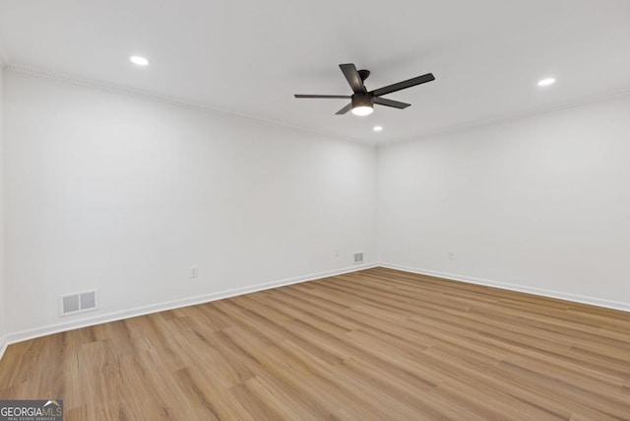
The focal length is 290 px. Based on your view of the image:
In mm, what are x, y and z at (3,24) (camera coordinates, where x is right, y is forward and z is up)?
(-2369, 2234, 1415)

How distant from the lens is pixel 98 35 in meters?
2.40

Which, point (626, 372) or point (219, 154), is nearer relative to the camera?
point (626, 372)

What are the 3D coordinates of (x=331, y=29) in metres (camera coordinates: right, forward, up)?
(0.13, 2.33, 1.44)

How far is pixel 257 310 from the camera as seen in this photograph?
3656mm

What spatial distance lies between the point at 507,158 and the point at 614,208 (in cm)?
141

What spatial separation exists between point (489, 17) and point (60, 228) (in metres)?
4.36

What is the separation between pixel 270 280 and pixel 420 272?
116 inches

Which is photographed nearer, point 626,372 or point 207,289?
point 626,372

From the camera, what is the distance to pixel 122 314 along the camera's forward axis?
3379mm

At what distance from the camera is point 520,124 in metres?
4.46

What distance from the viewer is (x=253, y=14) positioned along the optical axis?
2.16m

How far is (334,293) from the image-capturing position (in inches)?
173

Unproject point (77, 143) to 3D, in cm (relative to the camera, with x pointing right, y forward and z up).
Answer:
(-255, 315, 72)

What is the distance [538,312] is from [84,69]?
18.7ft

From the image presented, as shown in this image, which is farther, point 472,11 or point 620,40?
point 620,40

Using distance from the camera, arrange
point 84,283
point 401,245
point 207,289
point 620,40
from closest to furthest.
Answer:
point 620,40
point 84,283
point 207,289
point 401,245

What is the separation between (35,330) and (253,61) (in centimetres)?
341

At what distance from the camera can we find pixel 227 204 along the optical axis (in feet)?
13.9

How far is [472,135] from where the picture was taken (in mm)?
5000

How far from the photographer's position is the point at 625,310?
11.8 ft

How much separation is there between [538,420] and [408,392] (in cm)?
73

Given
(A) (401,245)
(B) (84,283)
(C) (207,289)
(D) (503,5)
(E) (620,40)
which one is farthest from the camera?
(A) (401,245)
